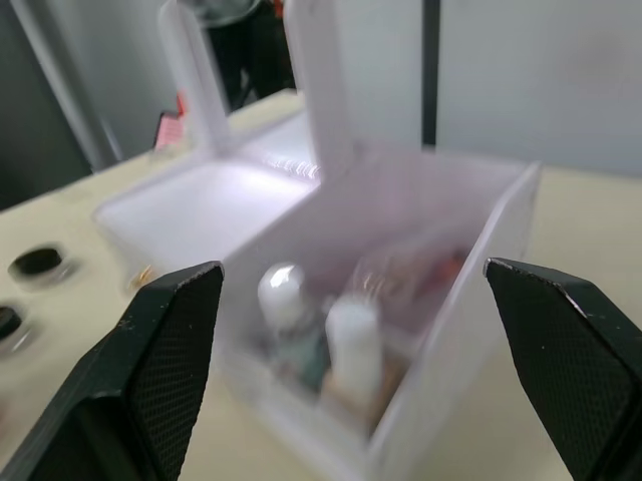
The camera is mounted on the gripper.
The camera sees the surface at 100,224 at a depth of 302 mm.
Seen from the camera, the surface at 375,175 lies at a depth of 315 mm.
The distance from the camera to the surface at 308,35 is 226 mm.
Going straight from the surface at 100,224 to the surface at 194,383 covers 269 mm.
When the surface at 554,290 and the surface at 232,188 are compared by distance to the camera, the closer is the surface at 554,290.
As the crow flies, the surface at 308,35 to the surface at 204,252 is 142 mm.
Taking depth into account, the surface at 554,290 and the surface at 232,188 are 273 mm apart.
